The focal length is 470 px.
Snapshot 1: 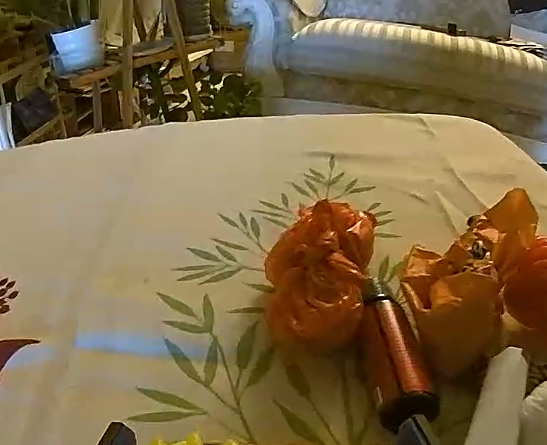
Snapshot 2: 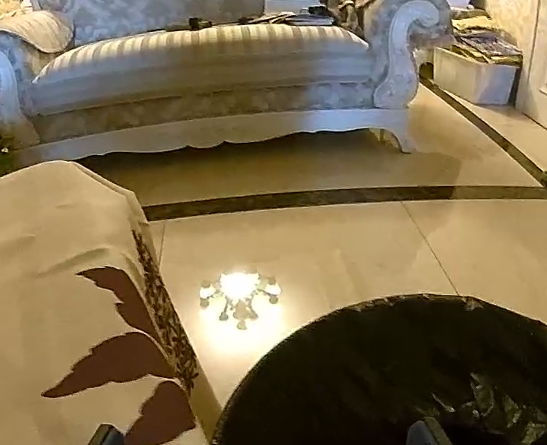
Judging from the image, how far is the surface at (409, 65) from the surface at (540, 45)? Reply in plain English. Between the surface at (409, 65) and the surface at (540, 45), the distance is 116.5 cm.
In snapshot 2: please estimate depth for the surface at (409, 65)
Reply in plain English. Along the camera's viewing axis, the surface at (409, 65) is 171.6 cm out.
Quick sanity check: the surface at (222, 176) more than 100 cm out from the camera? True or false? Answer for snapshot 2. True.
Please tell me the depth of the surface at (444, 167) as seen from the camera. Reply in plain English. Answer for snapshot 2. The range from the camera to the surface at (444, 167) is 180.8 cm.
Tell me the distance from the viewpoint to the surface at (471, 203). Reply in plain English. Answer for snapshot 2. The distance between the lens and the surface at (471, 203) is 157.2 cm.
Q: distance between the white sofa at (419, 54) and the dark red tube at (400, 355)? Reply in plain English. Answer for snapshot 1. From the white sofa at (419, 54) to the dark red tube at (400, 355) it is 166.4 cm.
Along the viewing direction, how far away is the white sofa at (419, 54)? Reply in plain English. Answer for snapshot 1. The camera is separated from the white sofa at (419, 54) by 160.1 cm.
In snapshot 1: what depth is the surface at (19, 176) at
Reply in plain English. The image puts the surface at (19, 176) at a depth of 36.3 cm.
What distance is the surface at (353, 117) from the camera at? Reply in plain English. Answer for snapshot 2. Along the camera's viewing axis, the surface at (353, 117) is 179.8 cm out.
